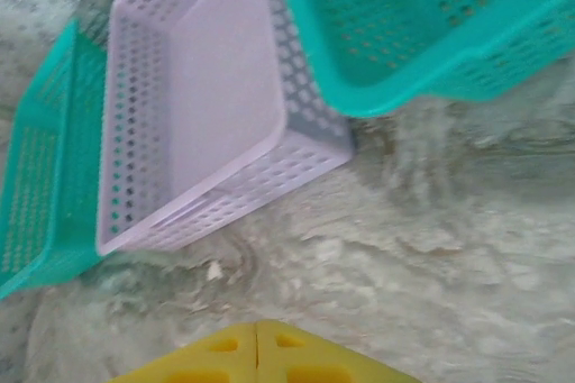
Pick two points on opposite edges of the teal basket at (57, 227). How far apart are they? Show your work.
Actual span ~ 33.1 cm
Edges: (42, 284), (80, 33)
Apparent span = sqrt((80 - 42)**2 + (284 - 33)**2) = 254 px
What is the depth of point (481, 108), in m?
0.252
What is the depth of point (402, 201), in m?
0.276
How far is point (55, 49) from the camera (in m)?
0.647
